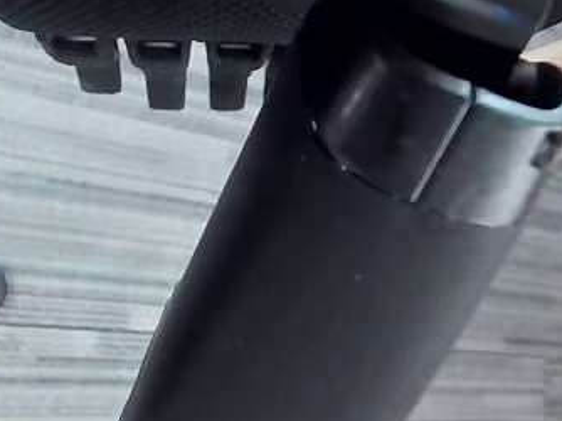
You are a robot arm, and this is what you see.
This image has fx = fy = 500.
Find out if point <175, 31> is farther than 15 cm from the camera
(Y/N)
N

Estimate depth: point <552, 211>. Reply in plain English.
93.9 cm from the camera.

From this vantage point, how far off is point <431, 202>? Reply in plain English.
Maybe 4.9 cm.

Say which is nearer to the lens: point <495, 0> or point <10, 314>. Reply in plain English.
Point <495, 0> is nearer the lens.

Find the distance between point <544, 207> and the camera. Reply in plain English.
Around 92.9 cm.

